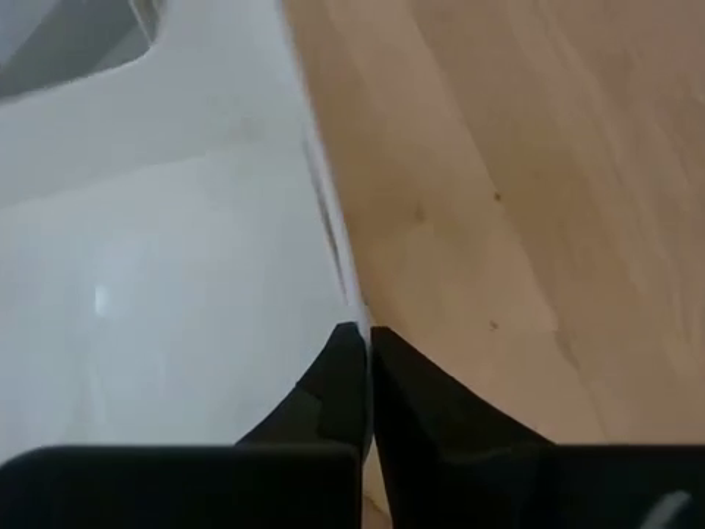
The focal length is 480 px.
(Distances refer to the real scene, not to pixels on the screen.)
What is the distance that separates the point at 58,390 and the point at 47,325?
2.5 cm

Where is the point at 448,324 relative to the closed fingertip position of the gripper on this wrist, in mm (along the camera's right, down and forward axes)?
(62, 21, 223)

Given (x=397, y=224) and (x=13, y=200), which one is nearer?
(x=13, y=200)

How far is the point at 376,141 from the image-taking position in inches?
12.96

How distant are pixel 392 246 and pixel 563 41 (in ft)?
0.522

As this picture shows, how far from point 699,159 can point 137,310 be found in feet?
0.965

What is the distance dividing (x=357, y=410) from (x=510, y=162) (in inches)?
10.51

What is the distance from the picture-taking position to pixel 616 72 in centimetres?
27.3

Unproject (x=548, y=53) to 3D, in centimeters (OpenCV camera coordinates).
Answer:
(11.4, -12.3, 28.3)

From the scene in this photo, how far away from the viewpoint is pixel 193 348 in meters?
0.170

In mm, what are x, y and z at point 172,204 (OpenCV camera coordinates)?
(-69, -23, 178)

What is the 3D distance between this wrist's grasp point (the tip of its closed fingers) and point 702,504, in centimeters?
7.6

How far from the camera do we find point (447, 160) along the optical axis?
315mm

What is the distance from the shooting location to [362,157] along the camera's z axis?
0.335 metres

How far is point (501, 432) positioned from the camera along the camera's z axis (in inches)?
2.42

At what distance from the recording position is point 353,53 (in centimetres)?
32.5

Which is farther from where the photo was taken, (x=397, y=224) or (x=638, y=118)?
(x=397, y=224)

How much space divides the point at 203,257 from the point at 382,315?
7.71 inches

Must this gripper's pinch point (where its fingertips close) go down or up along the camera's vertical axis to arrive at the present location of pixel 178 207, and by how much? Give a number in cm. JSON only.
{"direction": "up", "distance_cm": 4.2}

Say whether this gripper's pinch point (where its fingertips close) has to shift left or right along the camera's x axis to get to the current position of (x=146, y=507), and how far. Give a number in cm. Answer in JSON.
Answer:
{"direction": "left", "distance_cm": 2.0}

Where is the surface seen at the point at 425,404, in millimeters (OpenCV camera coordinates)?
(10, 20, 70)

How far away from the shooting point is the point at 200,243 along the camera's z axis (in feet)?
0.573

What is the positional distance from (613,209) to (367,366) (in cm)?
25.4

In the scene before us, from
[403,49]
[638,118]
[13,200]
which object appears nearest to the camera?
[13,200]

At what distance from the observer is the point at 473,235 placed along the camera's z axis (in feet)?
1.039

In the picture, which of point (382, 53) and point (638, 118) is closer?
point (638, 118)

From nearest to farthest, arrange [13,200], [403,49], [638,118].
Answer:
1. [13,200]
2. [638,118]
3. [403,49]
